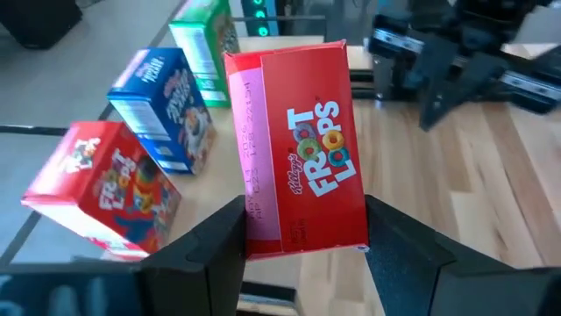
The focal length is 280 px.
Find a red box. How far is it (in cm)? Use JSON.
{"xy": [102, 189], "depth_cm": 19.6}
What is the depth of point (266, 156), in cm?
9.3
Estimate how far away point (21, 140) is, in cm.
188.8
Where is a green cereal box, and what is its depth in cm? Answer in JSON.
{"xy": [202, 25], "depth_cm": 28.8}
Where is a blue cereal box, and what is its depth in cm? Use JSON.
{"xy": [154, 96], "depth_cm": 23.4}
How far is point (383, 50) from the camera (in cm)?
30.7
